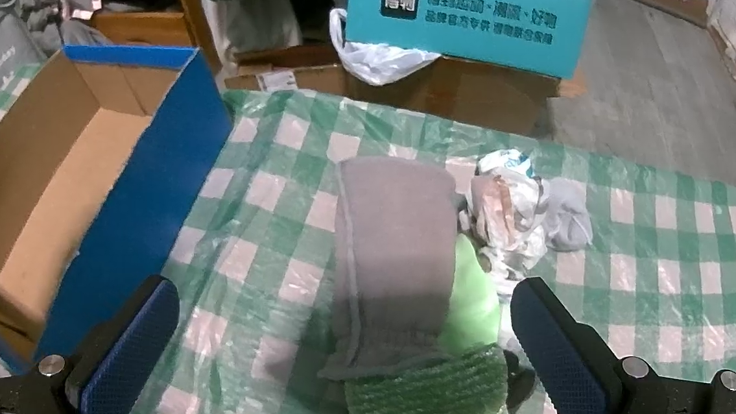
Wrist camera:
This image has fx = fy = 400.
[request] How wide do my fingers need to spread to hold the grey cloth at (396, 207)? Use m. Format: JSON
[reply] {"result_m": 0.089}
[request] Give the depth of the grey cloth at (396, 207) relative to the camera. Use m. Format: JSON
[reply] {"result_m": 0.323}
